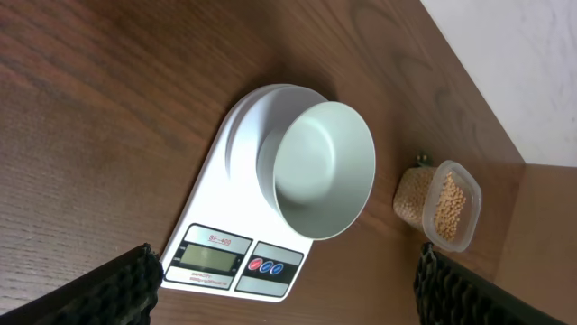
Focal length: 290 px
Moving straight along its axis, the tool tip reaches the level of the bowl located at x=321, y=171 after 7.9 in.
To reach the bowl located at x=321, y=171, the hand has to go right.
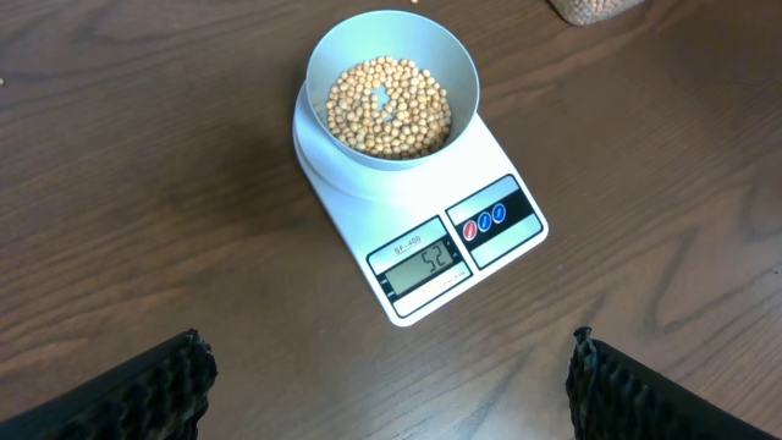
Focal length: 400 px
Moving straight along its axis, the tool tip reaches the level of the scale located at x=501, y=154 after 9.9 in.
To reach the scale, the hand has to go right.
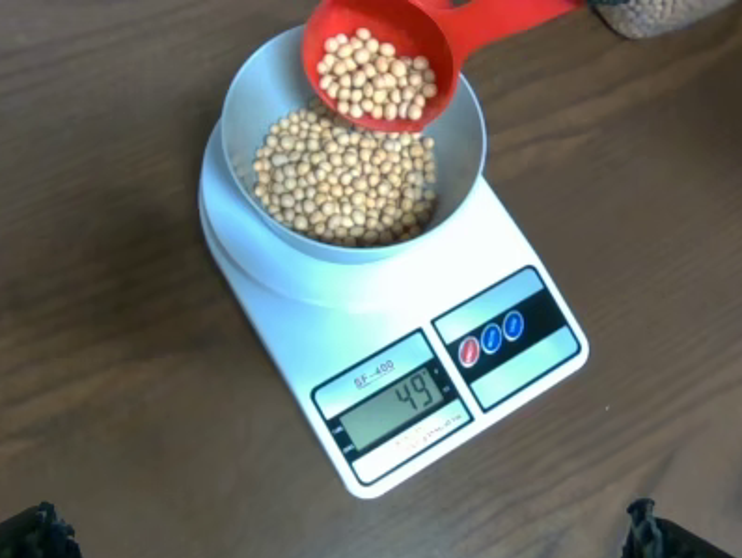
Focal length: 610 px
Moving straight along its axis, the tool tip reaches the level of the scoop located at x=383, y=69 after 7.9 in.
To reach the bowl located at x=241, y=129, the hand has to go left.
